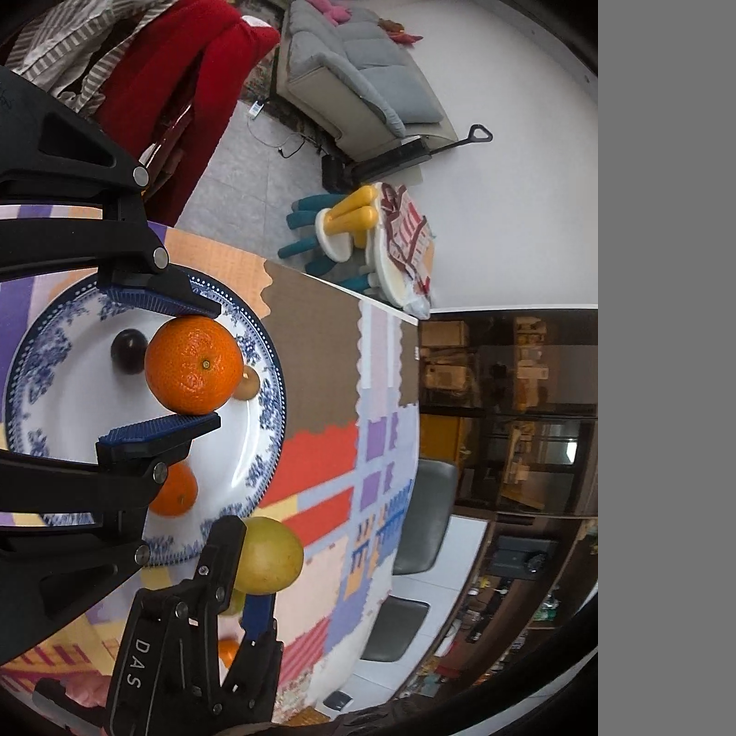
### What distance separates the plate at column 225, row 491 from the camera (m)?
0.211 metres

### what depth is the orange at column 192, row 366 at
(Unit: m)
0.090 metres

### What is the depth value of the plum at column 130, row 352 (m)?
0.144 metres

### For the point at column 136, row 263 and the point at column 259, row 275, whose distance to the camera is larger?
the point at column 259, row 275

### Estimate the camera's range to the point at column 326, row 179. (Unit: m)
1.482 metres

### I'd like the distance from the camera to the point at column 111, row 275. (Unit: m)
0.062 metres

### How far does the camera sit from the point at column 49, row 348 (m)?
0.117 metres

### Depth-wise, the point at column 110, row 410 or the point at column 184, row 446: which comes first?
the point at column 184, row 446

